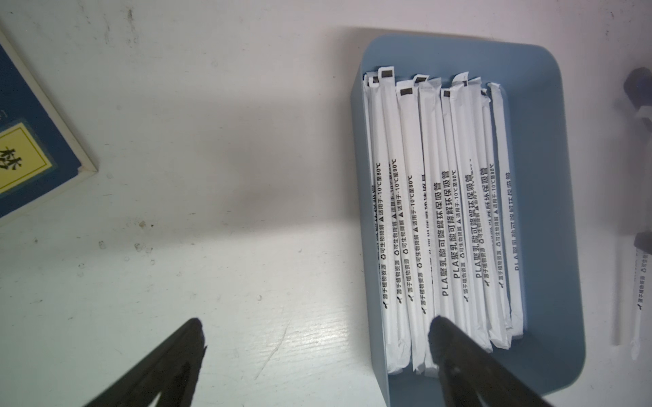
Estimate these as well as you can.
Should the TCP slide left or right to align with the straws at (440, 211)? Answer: Right
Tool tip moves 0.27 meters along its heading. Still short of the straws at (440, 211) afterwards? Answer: Nope
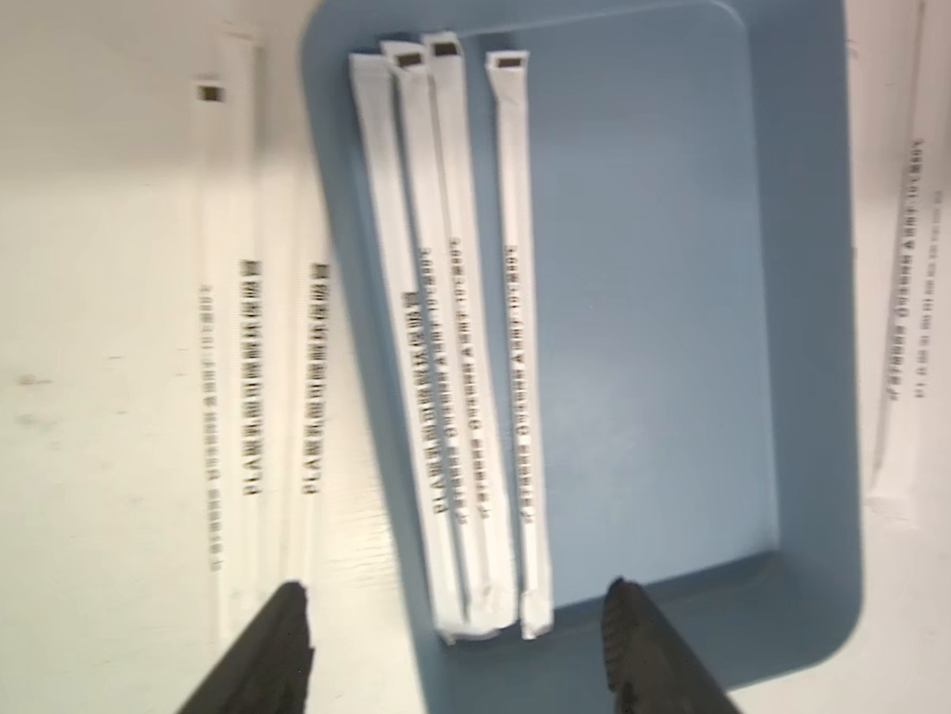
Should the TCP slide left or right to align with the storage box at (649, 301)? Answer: Right
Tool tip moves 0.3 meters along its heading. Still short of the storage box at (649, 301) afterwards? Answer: Nope
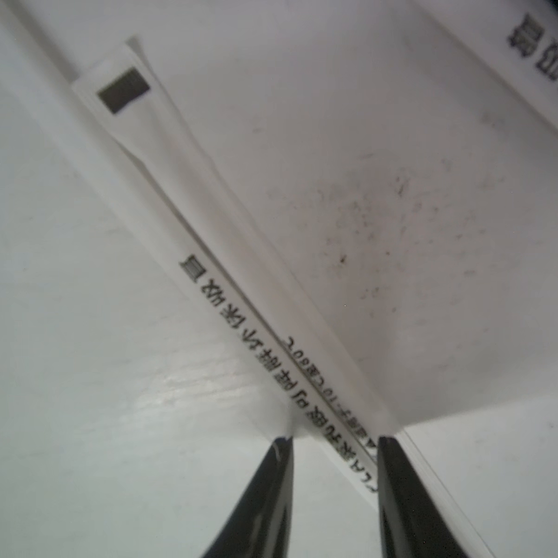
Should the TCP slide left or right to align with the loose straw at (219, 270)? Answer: Left
